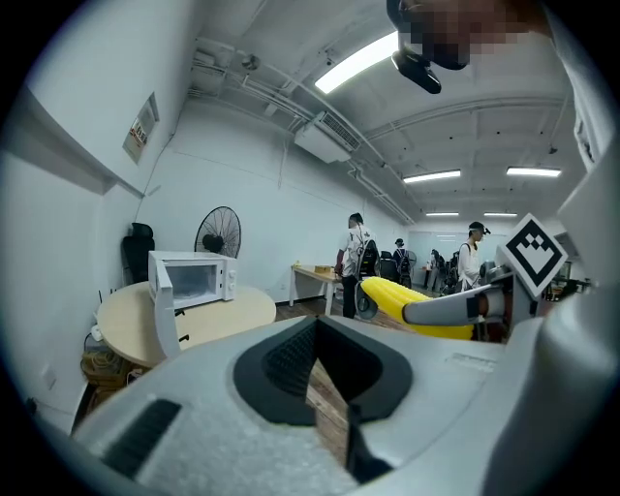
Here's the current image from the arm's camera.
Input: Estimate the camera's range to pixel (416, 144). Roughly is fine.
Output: 8ft
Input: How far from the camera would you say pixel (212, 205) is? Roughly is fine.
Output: 6ft
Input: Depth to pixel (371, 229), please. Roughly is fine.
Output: 14ft
